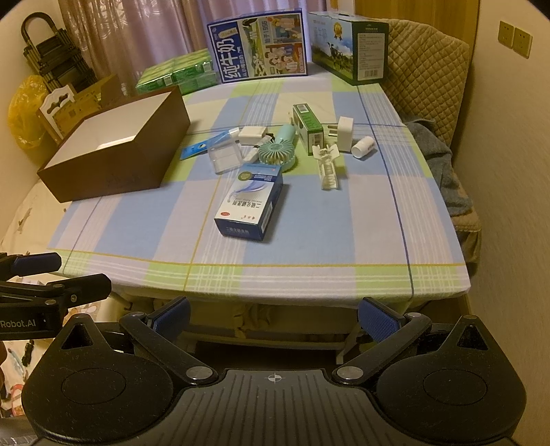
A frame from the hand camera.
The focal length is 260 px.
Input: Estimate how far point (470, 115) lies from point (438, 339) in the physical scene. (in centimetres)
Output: About 112.1 centimetres, straight-line.
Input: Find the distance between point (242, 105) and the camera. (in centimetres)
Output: Maybe 61.1 centimetres.
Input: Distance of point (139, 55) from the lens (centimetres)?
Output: Approximately 133.4 centimetres.
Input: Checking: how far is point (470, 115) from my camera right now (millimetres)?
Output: Around 734 millimetres.
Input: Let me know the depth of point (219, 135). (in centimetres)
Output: It's roughly 50.6 centimetres from the lens.
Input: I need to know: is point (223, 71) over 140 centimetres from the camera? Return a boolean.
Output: false
